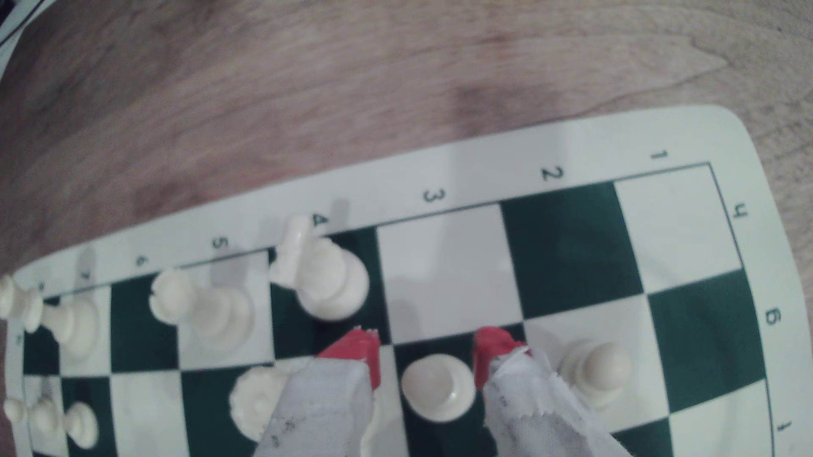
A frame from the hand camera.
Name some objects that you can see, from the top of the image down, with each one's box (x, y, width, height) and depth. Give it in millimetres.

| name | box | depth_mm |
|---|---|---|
| green white chessboard | [6, 107, 807, 350] | 143 |
| white chess pawn | [269, 215, 100, 106] | 136 |
| white chess pawn | [149, 270, 104, 81] | 141 |
| white chess knight | [0, 275, 100, 83] | 150 |
| white chess pawn | [559, 342, 74, 67] | 107 |
| white chess pawn | [401, 354, 75, 68] | 130 |
| white chess pawn | [229, 366, 61, 76] | 94 |
| white chess pawn | [30, 397, 33, 40] | 122 |
| white chess pawn | [64, 402, 35, 47] | 140 |

